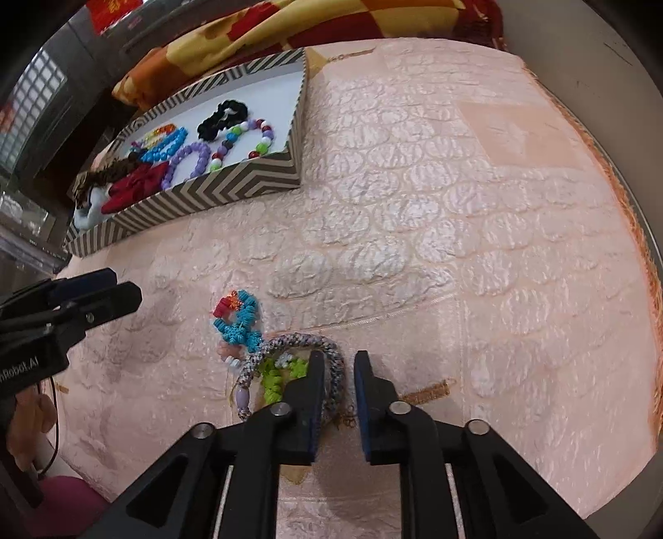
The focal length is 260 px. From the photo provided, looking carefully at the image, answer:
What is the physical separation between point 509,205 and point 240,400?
0.679 ft

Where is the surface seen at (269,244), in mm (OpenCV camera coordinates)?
(-41, -31, 157)

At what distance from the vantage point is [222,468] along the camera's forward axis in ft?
0.201

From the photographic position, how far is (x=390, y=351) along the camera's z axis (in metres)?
0.127

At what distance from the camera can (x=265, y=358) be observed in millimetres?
128

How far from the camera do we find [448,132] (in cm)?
16.8

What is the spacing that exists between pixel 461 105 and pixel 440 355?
0.237 metres

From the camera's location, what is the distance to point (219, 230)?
0.552ft

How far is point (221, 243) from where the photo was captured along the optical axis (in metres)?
0.164

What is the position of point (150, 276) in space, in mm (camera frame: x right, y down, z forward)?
(-151, -14, 170)

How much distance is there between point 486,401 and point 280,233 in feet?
0.515

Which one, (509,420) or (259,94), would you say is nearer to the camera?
(509,420)

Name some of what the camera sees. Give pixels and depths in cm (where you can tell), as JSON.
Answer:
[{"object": "green snowflake bracelet", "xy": [273, 379]}, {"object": "blue snowflake bracelet", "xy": [243, 319]}, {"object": "speckled rope bracelet", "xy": [298, 342]}, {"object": "striped tray", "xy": [232, 186], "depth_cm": 15.5}]

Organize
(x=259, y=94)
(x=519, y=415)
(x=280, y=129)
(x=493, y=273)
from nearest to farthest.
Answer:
1. (x=519, y=415)
2. (x=493, y=273)
3. (x=280, y=129)
4. (x=259, y=94)

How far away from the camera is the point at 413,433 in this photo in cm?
6.6

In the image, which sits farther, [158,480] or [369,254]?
[369,254]

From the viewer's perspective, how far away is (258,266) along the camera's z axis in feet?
0.506

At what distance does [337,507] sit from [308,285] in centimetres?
13.0
